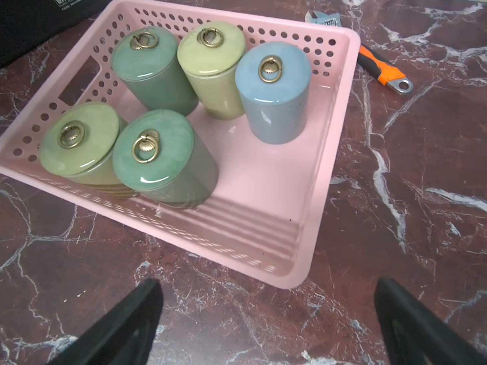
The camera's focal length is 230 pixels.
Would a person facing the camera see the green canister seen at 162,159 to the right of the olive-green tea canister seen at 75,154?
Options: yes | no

no

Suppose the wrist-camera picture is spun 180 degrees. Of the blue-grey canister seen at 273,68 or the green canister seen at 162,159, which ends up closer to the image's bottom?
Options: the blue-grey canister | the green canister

the blue-grey canister

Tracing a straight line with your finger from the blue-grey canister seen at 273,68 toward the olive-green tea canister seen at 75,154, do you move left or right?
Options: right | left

left

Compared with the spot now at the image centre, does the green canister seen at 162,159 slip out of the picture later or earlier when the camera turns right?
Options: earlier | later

earlier

